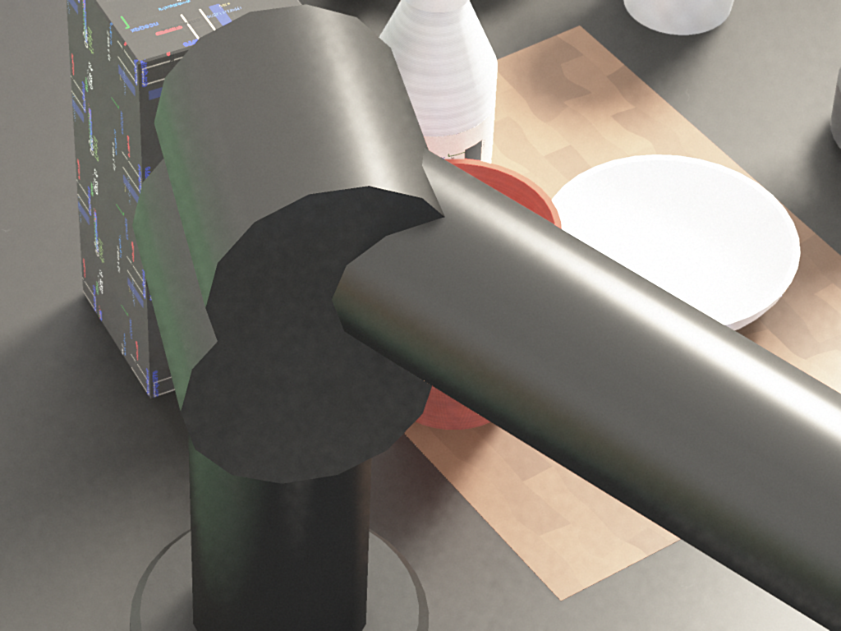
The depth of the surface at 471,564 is 4.1 feet.
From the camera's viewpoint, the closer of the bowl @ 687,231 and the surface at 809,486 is the surface at 809,486.
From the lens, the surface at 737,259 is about 4.5 feet away.
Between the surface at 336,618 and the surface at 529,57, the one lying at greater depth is the surface at 529,57.
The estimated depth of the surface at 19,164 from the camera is 4.6 feet.
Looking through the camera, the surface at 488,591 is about 4.1 feet away.
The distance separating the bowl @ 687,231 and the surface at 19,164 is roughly 1.0 feet.
